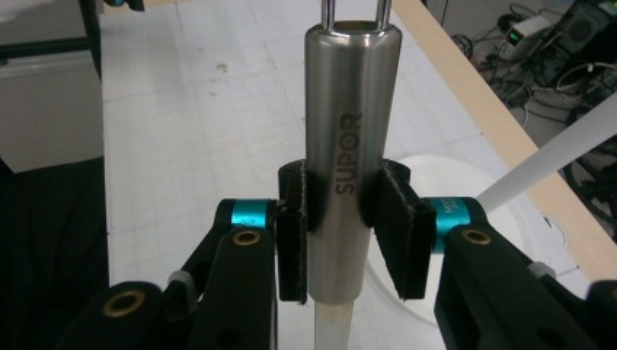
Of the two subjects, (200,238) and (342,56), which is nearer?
(342,56)

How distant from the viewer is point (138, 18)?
0.521 meters

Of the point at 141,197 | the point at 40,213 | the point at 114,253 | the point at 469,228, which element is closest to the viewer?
the point at 469,228

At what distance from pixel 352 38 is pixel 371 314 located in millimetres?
309

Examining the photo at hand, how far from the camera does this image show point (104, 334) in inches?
1.83

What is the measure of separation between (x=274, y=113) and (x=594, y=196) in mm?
1207

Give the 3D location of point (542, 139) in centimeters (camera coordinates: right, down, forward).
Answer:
(100.4, -15.1, 134.7)

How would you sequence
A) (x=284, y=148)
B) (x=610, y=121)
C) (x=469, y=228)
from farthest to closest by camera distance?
1. (x=284, y=148)
2. (x=610, y=121)
3. (x=469, y=228)

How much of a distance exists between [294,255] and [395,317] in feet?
0.956

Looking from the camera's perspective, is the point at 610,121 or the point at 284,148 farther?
the point at 284,148

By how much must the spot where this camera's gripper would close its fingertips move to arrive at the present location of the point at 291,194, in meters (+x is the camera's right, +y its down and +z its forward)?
(-0.013, -0.001, -0.028)

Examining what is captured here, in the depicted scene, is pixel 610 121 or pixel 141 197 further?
pixel 141 197

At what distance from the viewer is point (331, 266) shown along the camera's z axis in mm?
112

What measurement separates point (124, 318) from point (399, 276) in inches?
2.43

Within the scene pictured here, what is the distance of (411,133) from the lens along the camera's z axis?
0.445m

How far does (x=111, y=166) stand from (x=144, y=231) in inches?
3.90

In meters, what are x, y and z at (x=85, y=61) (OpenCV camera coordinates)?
(-0.875, -0.441, 1.231)

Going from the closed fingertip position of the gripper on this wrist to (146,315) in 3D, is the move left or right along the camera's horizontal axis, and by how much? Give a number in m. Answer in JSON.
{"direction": "left", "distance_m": 0.034}

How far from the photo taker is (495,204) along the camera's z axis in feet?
0.928

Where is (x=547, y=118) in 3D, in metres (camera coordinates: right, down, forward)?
(1.075, -0.249, 1.407)

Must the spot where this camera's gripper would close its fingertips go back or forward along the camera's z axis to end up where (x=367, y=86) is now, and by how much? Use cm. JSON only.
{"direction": "back", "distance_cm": 3.4}

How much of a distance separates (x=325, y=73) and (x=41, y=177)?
0.633m

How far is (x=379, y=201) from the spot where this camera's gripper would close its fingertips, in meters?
0.020

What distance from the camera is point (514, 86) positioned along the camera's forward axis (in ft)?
4.810

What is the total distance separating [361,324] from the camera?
31.7cm

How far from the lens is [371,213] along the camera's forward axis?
10.1 cm

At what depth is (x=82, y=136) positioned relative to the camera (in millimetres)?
1080
